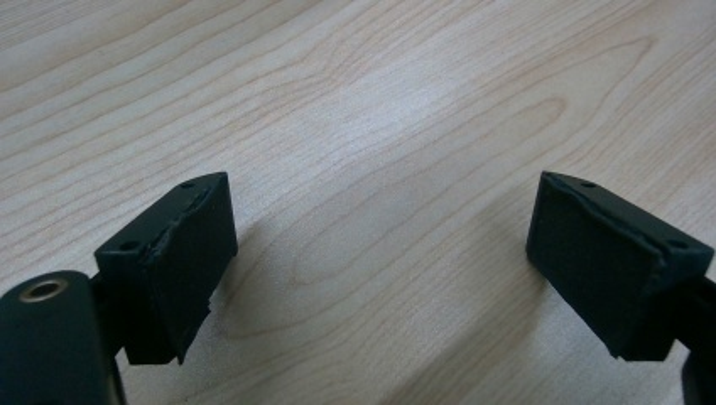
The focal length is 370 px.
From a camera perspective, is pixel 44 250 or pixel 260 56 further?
pixel 260 56

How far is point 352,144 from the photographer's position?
0.114 metres

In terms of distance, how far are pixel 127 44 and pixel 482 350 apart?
15.1 centimetres

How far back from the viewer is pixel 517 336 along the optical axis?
0.092 metres

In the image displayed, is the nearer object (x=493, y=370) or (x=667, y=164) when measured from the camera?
(x=493, y=370)

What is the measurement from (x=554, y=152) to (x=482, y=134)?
0.076 feet

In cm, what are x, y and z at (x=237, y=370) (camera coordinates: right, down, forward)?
(-2.9, 4.1, 8.8)

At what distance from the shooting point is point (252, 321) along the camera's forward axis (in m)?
0.092

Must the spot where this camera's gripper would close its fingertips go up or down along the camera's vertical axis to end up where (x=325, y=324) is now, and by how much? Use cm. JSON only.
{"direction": "down", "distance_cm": 2.4}

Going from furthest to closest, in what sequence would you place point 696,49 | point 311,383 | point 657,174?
point 696,49 > point 657,174 > point 311,383

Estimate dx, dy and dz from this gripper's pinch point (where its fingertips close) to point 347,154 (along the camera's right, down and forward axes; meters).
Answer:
(-0.014, -0.021, 0.000)

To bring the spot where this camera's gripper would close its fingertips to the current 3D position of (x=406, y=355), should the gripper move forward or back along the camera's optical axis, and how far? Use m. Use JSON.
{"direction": "back", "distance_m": 0.023}

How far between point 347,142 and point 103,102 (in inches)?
3.20

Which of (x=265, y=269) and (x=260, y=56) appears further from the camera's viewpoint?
(x=260, y=56)

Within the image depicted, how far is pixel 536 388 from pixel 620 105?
0.317 ft

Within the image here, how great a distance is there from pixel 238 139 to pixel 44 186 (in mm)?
57

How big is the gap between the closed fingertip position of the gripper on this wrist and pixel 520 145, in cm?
4.8

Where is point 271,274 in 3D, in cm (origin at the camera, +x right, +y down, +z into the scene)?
(-2.3, 1.9, 9.7)

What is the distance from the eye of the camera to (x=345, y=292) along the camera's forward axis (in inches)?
3.76

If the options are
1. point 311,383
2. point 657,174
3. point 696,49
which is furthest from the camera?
point 696,49

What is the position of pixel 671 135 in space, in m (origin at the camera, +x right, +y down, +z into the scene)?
(0.102, -0.021, 0.117)

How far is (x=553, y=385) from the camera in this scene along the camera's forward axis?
0.286 feet

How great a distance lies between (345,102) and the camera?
0.396ft

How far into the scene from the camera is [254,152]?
112 mm

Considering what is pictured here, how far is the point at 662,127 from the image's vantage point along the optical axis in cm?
11.9

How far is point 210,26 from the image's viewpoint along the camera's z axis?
13.3 centimetres

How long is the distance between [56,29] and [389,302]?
151 mm
